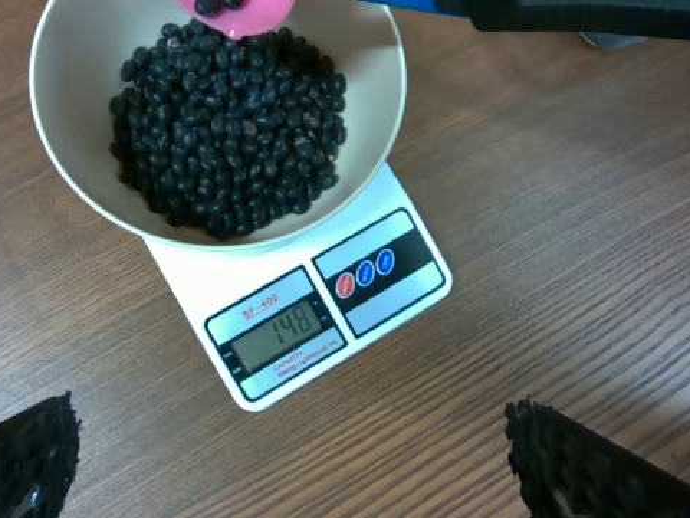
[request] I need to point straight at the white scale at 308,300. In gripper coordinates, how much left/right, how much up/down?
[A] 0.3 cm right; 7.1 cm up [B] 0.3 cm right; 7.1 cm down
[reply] [B] 0.3 cm right; 7.1 cm down
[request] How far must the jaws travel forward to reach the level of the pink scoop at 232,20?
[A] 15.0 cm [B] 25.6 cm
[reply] [A] 15.0 cm
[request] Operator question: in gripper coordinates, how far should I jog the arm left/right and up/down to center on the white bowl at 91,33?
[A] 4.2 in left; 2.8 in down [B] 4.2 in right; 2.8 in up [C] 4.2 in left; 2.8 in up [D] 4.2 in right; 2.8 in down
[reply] [C] 4.2 in left; 2.8 in up
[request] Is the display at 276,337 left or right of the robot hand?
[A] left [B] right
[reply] [A] left
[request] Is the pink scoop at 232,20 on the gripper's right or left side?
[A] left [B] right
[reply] [A] left
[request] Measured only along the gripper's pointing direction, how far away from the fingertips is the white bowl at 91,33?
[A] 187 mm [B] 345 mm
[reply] [A] 187 mm
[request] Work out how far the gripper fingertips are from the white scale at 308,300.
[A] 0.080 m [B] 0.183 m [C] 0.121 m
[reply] [B] 0.183 m
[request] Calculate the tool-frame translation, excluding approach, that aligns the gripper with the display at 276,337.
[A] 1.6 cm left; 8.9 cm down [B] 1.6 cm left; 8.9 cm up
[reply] [A] 1.6 cm left; 8.9 cm down
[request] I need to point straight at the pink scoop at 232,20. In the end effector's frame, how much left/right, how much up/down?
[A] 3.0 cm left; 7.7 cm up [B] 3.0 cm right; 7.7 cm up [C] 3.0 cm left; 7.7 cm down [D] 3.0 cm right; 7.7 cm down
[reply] [A] 3.0 cm left; 7.7 cm up
